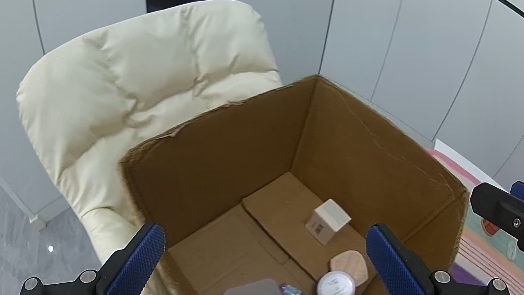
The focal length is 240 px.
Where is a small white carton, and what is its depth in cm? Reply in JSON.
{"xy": [328, 219], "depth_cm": 35.8}
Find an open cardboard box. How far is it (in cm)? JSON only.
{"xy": [344, 125], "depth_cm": 34.4}
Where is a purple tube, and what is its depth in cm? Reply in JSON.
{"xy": [296, 294], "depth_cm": 30.3}
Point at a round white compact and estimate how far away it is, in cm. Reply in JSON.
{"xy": [336, 288], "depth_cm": 29.8}
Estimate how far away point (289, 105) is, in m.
0.335
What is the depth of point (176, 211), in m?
0.301
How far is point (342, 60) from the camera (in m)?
1.426
